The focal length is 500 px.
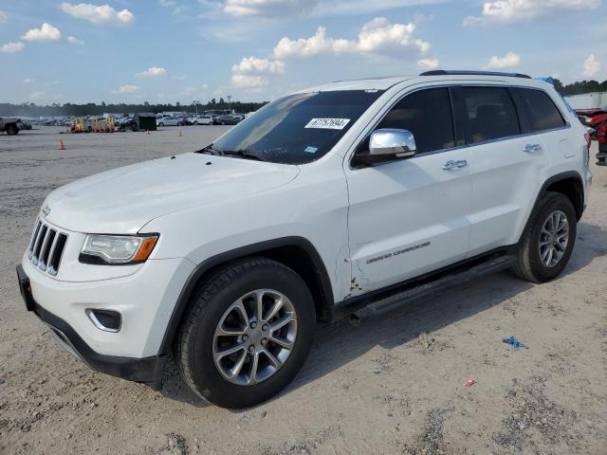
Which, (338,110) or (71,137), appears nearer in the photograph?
(338,110)

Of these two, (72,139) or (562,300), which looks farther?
(72,139)

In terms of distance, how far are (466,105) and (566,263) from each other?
219 centimetres

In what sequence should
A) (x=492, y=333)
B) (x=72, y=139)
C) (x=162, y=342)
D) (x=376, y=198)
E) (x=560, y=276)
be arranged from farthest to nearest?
(x=72, y=139)
(x=560, y=276)
(x=492, y=333)
(x=376, y=198)
(x=162, y=342)

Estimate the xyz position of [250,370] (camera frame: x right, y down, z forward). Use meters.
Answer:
(-0.31, 0.84, 2.91)

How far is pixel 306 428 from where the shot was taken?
108 inches

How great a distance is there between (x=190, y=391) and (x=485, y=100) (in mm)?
3252

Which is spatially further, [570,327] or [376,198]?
[570,327]

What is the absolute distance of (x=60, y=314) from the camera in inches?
104

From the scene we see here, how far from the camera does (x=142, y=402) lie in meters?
3.04

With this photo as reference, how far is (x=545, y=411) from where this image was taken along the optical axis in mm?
2812

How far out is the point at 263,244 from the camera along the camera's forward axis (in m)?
2.79

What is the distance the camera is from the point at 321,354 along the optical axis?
3553mm

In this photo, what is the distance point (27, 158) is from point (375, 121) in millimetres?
17046

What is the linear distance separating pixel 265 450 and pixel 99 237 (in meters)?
1.40

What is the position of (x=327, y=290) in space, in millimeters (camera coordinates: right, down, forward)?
(152, 396, 3109)

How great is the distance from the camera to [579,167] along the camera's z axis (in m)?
4.82

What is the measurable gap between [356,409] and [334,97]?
223 cm

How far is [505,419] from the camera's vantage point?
9.06 feet

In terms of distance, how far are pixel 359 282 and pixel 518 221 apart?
1883 millimetres

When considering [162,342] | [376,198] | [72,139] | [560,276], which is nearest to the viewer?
[162,342]

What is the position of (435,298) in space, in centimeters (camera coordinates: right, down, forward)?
(120, 64, 451)

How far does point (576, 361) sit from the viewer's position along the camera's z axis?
3336 millimetres
